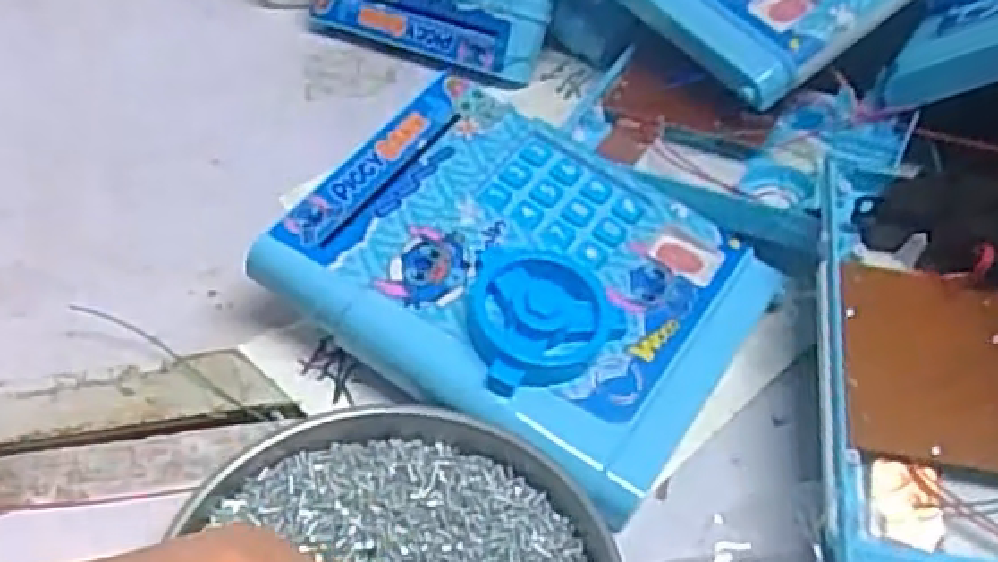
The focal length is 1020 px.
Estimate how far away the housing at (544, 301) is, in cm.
38.3
